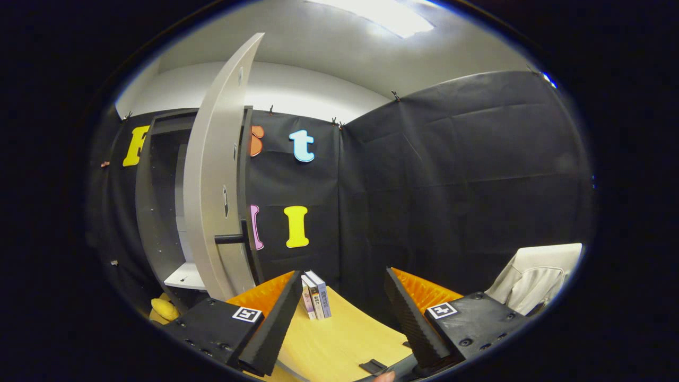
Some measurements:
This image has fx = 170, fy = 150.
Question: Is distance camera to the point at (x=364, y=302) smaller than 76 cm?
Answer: No

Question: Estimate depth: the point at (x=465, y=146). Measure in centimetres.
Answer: 56.0 cm

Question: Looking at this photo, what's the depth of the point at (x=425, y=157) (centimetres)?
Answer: 71.9 cm

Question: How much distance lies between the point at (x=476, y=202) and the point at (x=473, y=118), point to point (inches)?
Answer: 16.6 in

